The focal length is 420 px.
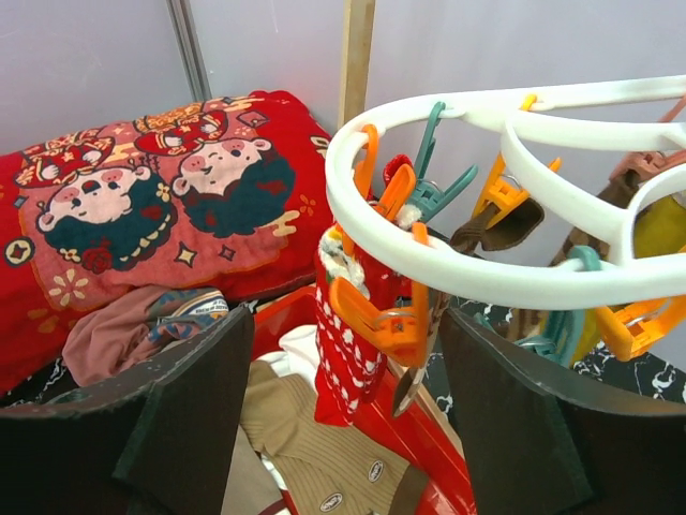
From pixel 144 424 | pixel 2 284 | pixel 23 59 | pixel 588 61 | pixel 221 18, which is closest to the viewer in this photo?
pixel 144 424

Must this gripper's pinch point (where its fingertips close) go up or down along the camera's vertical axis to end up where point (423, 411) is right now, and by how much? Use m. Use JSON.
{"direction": "down", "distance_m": 0.153}

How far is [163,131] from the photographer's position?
618mm

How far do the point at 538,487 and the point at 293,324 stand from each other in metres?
0.525

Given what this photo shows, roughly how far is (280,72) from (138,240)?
39.3 cm

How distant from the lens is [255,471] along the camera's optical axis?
48.1cm

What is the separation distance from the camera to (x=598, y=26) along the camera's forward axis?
1.340 feet

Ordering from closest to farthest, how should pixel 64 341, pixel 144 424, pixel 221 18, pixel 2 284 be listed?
pixel 144 424 → pixel 2 284 → pixel 64 341 → pixel 221 18

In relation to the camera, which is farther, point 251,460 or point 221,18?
point 221,18

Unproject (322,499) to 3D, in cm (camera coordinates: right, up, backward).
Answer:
(-2.8, -26.4, -46.4)

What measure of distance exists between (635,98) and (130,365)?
1.737ft

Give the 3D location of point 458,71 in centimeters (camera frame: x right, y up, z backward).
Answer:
(14.0, 24.1, -52.7)

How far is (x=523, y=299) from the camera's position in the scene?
126 millimetres

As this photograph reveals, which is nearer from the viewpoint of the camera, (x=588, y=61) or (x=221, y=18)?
(x=588, y=61)

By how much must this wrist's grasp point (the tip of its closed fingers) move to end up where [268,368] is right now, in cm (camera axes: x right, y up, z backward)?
(-10.3, -12.2, -40.8)

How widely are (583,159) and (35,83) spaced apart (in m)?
0.814

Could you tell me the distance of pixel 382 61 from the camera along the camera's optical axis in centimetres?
58.9

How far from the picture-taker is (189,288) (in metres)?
0.562

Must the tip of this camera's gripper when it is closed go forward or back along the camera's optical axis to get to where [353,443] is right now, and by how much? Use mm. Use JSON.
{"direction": "forward", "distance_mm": 359}

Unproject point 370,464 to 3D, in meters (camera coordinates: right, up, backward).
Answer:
(0.027, -0.240, -0.497)

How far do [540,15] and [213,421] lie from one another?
50.1 centimetres

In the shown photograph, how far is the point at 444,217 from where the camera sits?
718 mm

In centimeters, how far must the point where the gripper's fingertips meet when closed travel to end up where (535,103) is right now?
13.8

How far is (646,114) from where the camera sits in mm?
430

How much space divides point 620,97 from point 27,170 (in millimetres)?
663

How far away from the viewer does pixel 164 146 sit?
59.1cm

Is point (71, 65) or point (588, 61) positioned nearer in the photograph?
point (588, 61)
